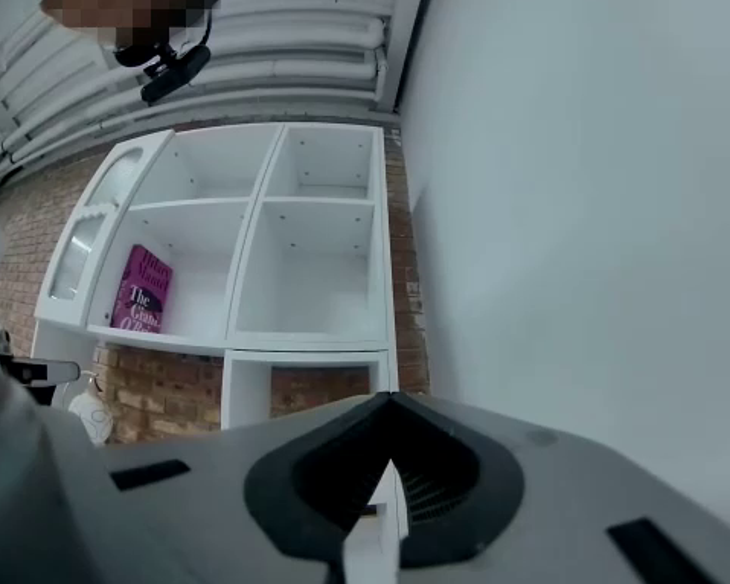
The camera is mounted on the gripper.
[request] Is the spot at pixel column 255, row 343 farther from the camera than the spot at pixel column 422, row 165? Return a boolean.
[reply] false
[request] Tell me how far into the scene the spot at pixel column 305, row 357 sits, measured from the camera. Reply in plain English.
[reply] The depth is 0.389 metres.
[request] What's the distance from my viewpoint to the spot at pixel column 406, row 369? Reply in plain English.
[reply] The depth is 0.706 metres.
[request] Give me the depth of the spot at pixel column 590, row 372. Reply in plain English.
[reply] The spot at pixel column 590, row 372 sits about 0.190 metres away.
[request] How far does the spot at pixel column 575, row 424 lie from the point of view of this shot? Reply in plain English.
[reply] 0.199 metres or so.
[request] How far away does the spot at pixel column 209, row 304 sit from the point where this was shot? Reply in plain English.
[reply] The spot at pixel column 209, row 304 sits about 0.650 metres away.
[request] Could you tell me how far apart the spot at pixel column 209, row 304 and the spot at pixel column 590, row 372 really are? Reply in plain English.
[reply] Around 0.874 metres.
